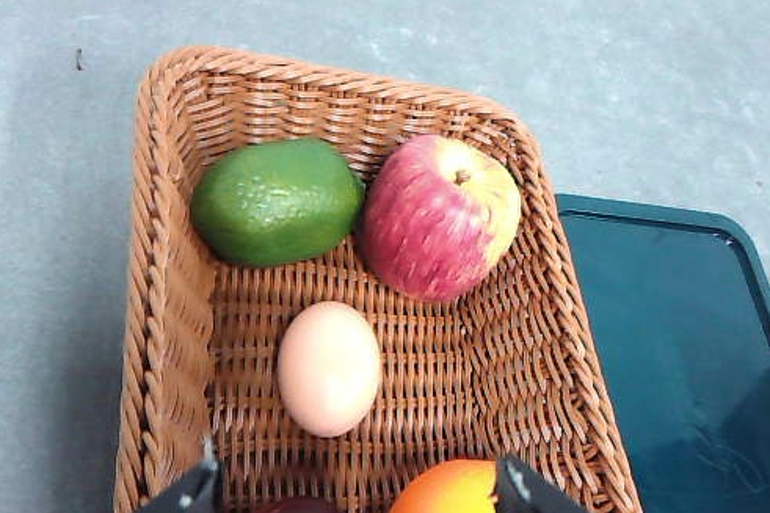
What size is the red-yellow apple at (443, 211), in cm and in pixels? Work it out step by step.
Actual size ≈ 7.4 cm
Opposite edges: (400, 289), (477, 151)
Apparent size = √((477 − 400)² + (289 − 151)²) = 158 px
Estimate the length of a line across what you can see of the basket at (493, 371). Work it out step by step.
Actual size ≈ 19.6 cm
Opposite edges: (129, 287), (584, 313)
Apparent size = √((584 − 129)² + (313 − 287)²) = 456 px
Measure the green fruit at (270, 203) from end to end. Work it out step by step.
Actual size ≈ 7.7 cm
Opposite edges: (193, 219), (361, 185)
Apparent size = √((361 − 193)² + (219 − 185)²) = 171 px
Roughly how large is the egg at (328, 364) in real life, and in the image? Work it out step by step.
Actual size ≈ 5.8 cm
Opposite edges: (328, 301), (328, 436)
Apparent size = 436 − 301 = 135 px
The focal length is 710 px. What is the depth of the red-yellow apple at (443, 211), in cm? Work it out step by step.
Depth = focal length × actual size / apparent size = 710 × 7.4 / 158 = 33.3 cm
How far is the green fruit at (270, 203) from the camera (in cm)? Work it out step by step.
Depth = focal length × actual size / apparent size = 710 × 7.7 / 171 = 32.0 cm
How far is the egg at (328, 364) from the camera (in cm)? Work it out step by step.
Depth = focal length × actual size / apparent size = 710 × 5.8 / 135 = 30.5 cm
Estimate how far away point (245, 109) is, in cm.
34.3
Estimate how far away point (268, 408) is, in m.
0.313
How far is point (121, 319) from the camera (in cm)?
32.3
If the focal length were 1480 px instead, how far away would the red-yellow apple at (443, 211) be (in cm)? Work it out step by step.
Depth = focal length × actual size / apparent size = 1480 × 7.4 / 158 = 69.3 cm
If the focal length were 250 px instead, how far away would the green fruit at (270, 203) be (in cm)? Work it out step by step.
Depth = focal length × actual size / apparent size = 250 × 7.7 / 171 = 11.3 cm
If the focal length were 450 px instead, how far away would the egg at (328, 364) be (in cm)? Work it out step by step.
Depth = focal length × actual size / apparent size = 450 × 5.8 / 135 = 19.3 cm
